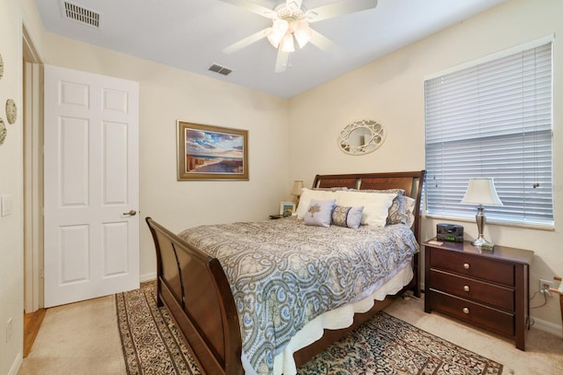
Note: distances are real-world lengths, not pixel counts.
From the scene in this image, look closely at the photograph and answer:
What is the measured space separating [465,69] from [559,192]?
1.45m

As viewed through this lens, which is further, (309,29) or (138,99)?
(138,99)

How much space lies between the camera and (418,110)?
2.88 m

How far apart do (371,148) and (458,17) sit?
1.59 metres

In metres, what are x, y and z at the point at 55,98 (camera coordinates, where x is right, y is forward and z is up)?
(-2.38, 2.51, 0.94)

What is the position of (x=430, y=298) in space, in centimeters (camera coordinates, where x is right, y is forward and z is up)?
(144, 232, -108)

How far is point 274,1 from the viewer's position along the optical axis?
2197mm

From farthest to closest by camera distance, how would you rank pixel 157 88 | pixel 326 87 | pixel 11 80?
pixel 326 87 > pixel 157 88 > pixel 11 80

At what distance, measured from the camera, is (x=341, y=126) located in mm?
3750

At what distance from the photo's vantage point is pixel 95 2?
7.23ft

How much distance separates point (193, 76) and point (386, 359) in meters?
4.01

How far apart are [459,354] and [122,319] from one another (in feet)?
9.33

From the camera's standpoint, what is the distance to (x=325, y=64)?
337cm

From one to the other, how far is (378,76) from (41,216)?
430 cm

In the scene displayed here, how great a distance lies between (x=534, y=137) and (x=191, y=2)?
333 centimetres

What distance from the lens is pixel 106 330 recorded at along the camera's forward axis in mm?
2082

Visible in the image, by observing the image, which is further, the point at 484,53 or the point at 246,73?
the point at 246,73

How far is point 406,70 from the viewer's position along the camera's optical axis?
2.97 m

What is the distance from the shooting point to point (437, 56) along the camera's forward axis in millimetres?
2718

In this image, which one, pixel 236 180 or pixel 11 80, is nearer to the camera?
pixel 11 80

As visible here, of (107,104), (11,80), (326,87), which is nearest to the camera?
(11,80)

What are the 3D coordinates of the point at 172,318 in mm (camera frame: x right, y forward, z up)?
(-903, 1977, -1082)

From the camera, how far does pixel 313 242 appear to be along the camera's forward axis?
1.88m
